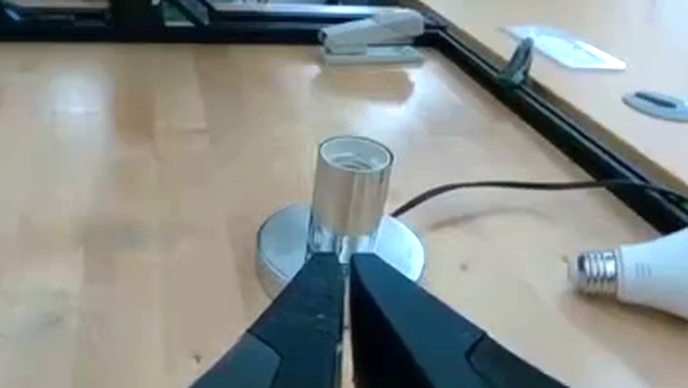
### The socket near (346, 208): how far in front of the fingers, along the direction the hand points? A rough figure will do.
22 centimetres.

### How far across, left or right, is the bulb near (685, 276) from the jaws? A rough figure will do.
Right by 21 centimetres.

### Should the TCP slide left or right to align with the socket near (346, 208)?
Right.

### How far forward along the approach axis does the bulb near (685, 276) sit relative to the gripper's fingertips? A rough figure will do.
21 centimetres.

